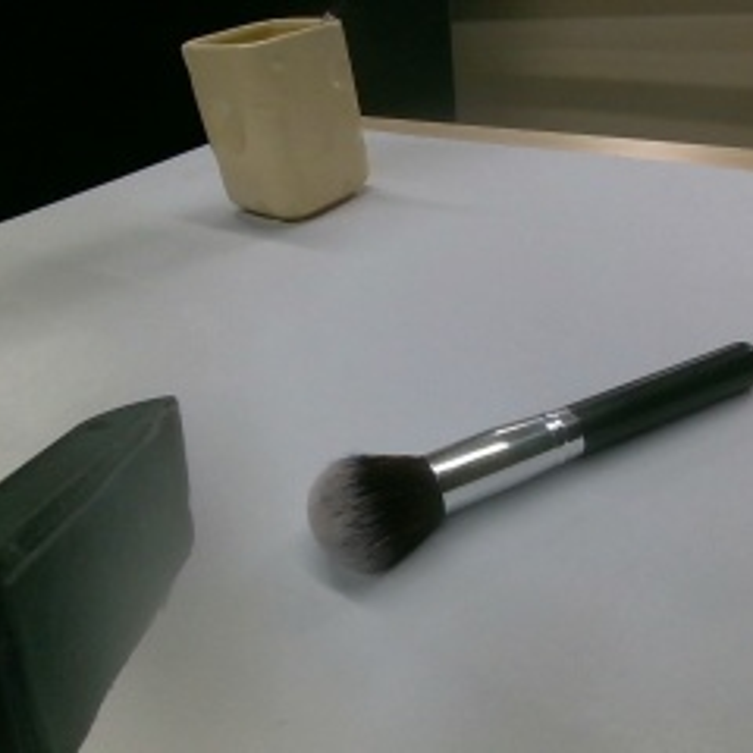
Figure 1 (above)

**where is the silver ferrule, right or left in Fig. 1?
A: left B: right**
B

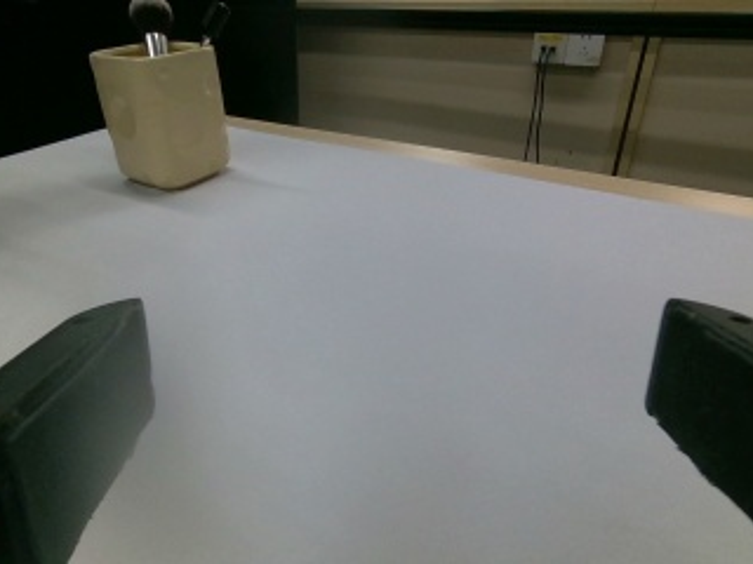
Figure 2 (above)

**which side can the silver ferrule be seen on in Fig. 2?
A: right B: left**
B

